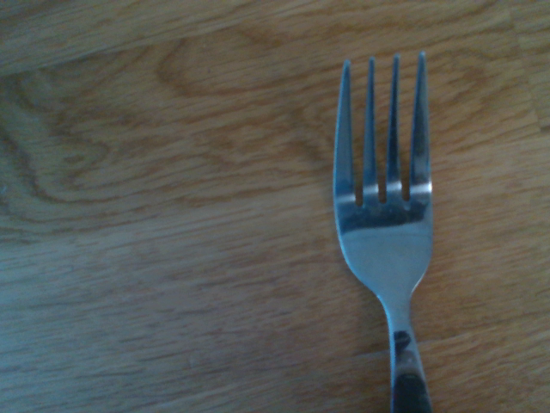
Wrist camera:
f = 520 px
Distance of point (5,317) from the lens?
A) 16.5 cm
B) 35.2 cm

A

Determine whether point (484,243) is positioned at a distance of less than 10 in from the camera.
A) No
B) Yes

B

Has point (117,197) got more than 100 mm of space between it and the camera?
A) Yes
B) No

A

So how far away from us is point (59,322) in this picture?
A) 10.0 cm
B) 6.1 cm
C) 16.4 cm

C

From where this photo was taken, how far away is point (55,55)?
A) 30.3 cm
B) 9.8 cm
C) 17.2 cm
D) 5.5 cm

C

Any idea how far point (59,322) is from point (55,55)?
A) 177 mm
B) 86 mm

B

